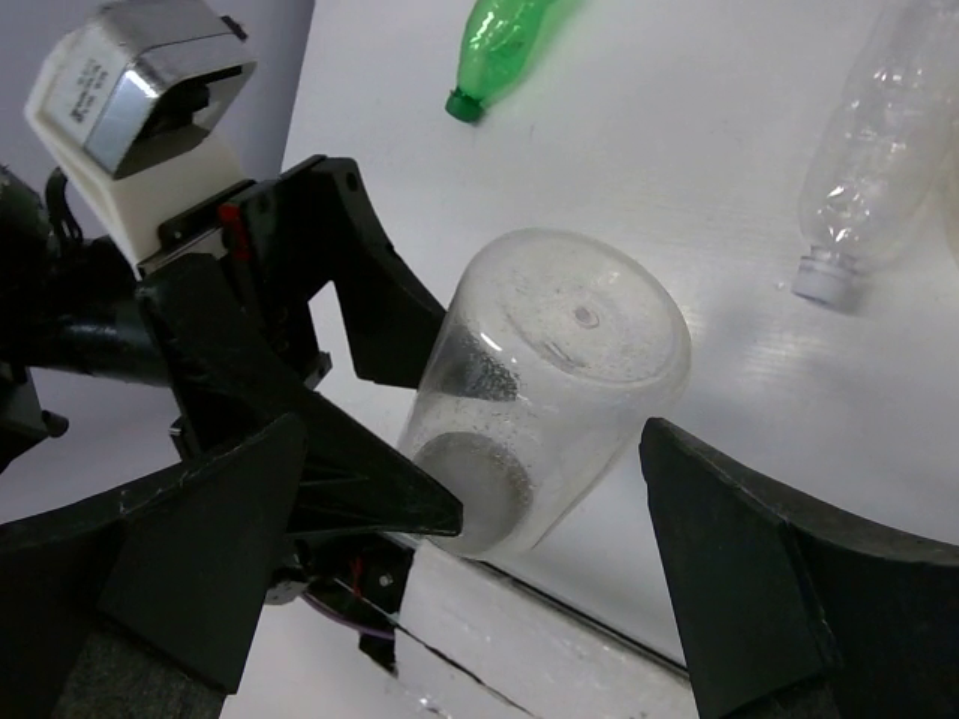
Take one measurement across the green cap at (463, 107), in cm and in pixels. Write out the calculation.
Physical size ≈ 3.4 cm
Edges: (448, 97), (479, 117)
Apparent size = √((479 − 448)² + (117 − 97)²) = 37 px
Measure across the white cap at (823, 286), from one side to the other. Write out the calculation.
Physical size ≈ 2.3 cm
Edges: (818, 301), (831, 263)
Apparent size = √((831 − 818)² + (301 − 263)²) = 40 px
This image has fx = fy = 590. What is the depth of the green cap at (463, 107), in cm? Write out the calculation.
Distance from the camera = focal length × physical size ÷ apparent size = 590 × 3.4 ÷ 37 = 54.2 cm
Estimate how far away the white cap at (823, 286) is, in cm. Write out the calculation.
Distance from the camera = focal length × physical size ÷ apparent size = 590 × 2.3 ÷ 40 = 33.9 cm
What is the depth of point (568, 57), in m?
0.506
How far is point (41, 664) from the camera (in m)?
0.067
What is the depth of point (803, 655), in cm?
7.1
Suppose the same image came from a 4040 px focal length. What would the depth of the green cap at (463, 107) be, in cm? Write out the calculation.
Distance from the camera = focal length × physical size ÷ apparent size = 4040 × 3.4 ÷ 37 = 371.2 cm
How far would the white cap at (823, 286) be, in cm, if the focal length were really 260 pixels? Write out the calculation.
Distance from the camera = focal length × physical size ÷ apparent size = 260 × 2.3 ÷ 40 = 14.9 cm
